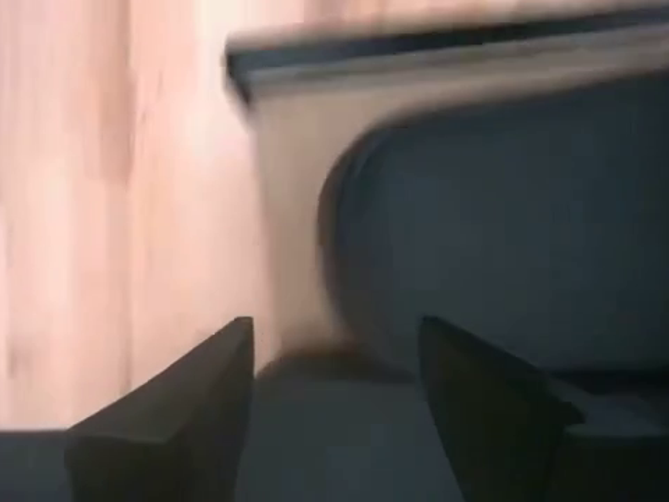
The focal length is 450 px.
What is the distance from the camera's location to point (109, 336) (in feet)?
1.05

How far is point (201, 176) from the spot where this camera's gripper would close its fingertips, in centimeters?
22.9

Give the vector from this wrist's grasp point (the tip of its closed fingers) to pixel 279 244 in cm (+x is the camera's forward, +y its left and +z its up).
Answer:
(20.8, 4.1, 2.3)

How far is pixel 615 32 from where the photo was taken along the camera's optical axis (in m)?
0.31

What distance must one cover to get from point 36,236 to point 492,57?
0.34 m

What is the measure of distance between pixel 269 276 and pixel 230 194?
64 millimetres

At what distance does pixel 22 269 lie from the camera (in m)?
0.31

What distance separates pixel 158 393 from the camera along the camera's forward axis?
65mm

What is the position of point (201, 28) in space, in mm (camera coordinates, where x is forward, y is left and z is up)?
(291, 88, 147)

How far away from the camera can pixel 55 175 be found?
0.30m

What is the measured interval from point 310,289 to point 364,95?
0.453ft

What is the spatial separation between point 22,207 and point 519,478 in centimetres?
34.6

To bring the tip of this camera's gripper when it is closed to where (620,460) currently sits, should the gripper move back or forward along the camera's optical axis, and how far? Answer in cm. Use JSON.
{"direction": "back", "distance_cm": 5.8}

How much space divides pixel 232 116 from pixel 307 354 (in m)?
0.18

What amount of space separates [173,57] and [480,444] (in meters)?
0.30

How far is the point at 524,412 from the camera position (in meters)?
0.07

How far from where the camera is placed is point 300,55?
0.974ft

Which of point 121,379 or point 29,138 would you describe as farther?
point 121,379

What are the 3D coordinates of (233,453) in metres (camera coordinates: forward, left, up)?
(0.083, 0.019, -0.038)

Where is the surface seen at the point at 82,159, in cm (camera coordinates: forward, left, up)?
(29.9, 17.5, 6.3)

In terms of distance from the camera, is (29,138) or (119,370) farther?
(119,370)

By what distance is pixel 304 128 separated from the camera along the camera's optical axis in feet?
1.00

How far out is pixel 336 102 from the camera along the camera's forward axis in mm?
303

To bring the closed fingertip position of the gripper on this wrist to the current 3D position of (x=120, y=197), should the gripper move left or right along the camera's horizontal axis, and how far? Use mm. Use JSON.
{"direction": "left", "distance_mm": 152}
